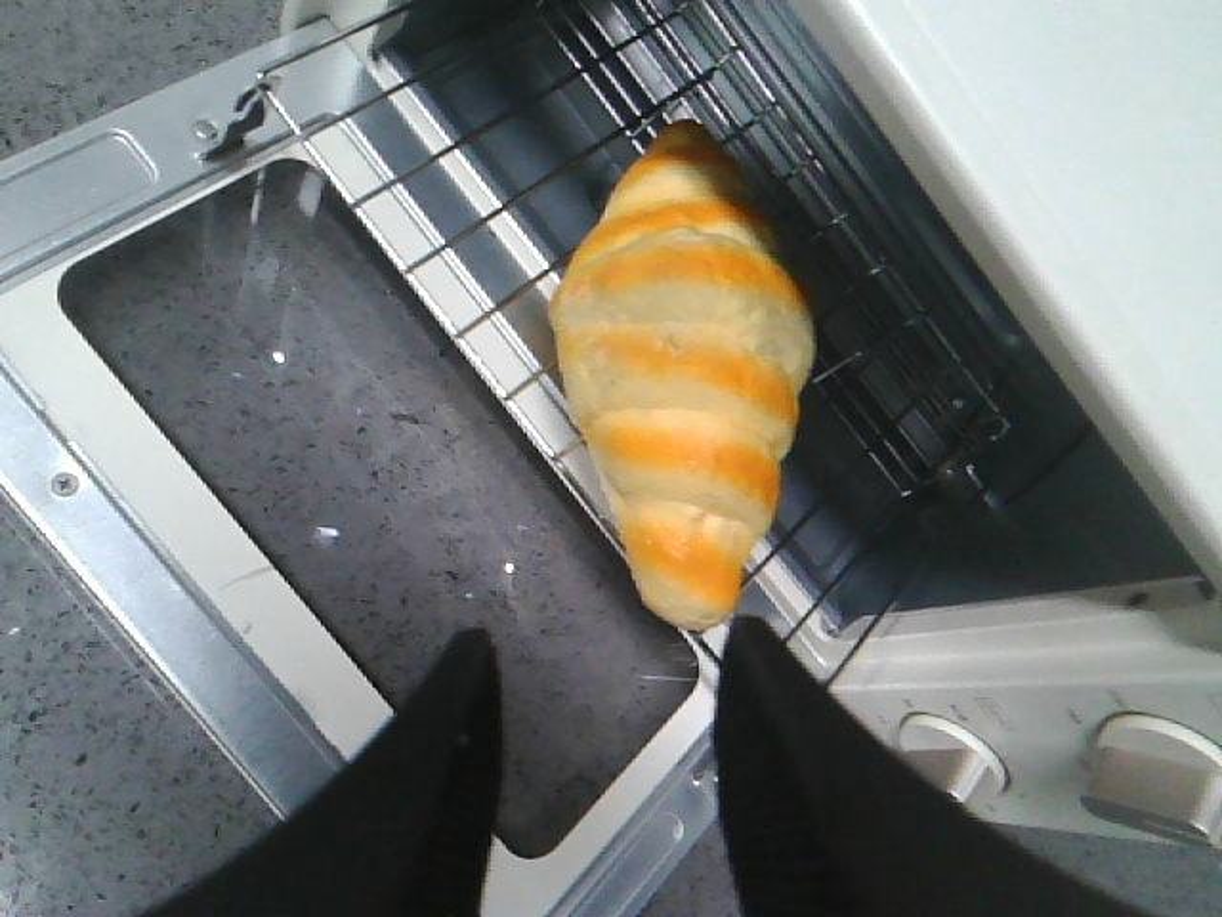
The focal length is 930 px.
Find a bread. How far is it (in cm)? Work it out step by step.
Position in the image: (680, 319)
Edge pixels: (622, 177), (757, 541)
Apparent span = sqrt((757 - 622)**2 + (541 - 177)**2) = 388 px
Physical span ~ 11.4 cm
Depth = focal length * physical span / apparent span = 930 * 11.4 / 388 = 27.3 cm
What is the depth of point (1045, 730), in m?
0.271
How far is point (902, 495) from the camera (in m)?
0.380
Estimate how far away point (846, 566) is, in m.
0.350
